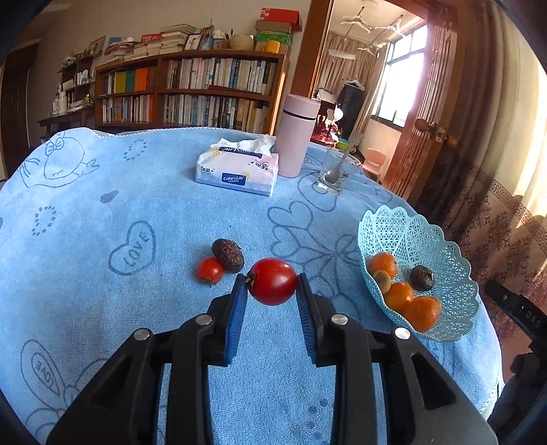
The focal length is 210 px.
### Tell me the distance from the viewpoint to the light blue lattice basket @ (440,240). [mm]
258 mm from the camera.

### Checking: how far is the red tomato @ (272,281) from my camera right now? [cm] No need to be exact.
It's about 11 cm away.

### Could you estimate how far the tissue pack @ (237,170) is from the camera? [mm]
Roughly 306 mm.

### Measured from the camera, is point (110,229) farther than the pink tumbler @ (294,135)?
nope

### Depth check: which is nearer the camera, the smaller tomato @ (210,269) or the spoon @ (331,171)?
It looks like the smaller tomato is nearer.

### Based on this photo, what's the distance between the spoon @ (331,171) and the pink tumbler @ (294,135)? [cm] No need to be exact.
Somewhere around 10 cm.

